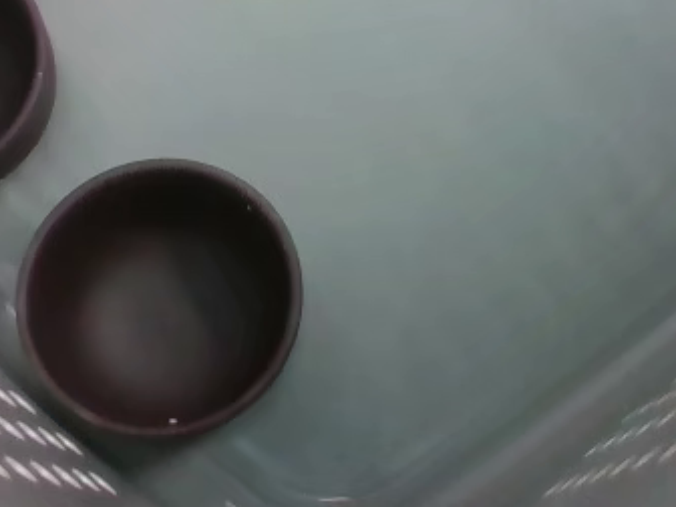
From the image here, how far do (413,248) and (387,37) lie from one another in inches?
1.75

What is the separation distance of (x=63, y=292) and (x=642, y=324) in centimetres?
10.7

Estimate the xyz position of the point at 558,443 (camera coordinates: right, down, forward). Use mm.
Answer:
(40, 34, 223)

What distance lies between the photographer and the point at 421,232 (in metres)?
0.24

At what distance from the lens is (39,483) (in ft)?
0.48

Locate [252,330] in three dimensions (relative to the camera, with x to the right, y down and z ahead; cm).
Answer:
(-1.6, 1.4, 22.2)

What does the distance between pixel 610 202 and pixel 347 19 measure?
64 millimetres

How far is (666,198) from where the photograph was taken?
23.7 cm

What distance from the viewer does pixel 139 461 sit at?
0.22m

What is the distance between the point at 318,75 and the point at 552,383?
0.08 metres

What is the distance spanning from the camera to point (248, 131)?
24.2 centimetres

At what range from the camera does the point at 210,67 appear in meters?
0.24

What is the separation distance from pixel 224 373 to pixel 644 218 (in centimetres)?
8.6

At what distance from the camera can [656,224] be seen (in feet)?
0.77

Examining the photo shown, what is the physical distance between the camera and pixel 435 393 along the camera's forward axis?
0.23 metres

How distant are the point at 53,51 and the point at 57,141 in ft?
0.07

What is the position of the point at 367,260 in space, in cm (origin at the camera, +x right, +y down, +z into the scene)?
(0.6, 0.1, 23.5)

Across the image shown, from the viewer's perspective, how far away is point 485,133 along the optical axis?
0.24 metres
